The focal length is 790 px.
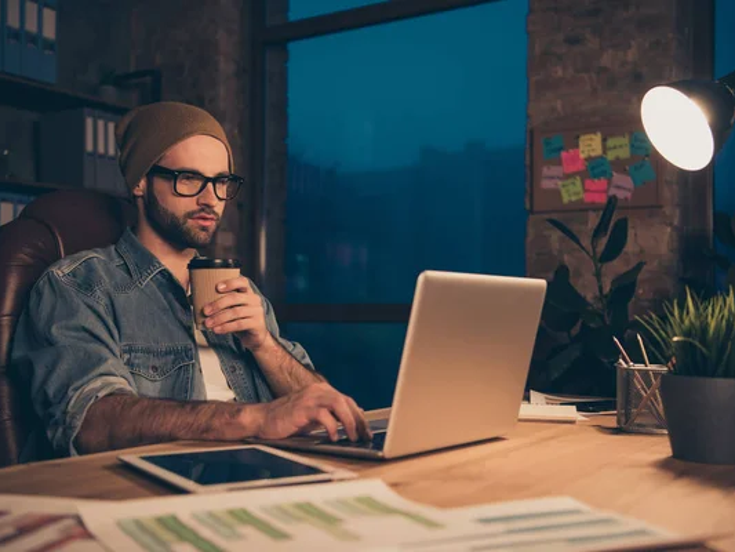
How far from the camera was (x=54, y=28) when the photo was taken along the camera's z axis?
3533 mm

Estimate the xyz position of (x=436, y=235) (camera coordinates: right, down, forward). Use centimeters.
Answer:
(33, -20, 380)

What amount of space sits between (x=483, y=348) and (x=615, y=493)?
0.27 metres

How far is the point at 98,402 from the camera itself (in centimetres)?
119

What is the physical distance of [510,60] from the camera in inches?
142

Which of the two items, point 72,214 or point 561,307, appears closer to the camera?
point 72,214

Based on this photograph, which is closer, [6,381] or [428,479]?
[428,479]

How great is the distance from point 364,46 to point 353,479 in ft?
11.2

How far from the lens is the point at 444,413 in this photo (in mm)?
986

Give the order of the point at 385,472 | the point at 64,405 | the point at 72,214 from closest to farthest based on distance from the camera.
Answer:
the point at 385,472
the point at 64,405
the point at 72,214

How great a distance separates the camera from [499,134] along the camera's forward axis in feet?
11.7

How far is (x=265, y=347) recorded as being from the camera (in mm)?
1550

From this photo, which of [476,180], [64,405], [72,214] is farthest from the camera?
[476,180]

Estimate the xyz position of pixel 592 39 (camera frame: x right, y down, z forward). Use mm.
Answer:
(857, -901, 3015)

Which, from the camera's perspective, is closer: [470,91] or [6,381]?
[6,381]

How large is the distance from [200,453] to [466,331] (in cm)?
35

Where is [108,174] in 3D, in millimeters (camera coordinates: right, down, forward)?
(-1212, -474, 3690)

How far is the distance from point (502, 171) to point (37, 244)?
245 centimetres

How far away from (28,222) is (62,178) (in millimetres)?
2284

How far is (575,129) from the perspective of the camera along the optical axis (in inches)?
120

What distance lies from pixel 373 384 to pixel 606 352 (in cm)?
168

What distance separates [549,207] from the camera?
10.1 feet

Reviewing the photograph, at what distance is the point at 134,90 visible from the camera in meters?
4.15
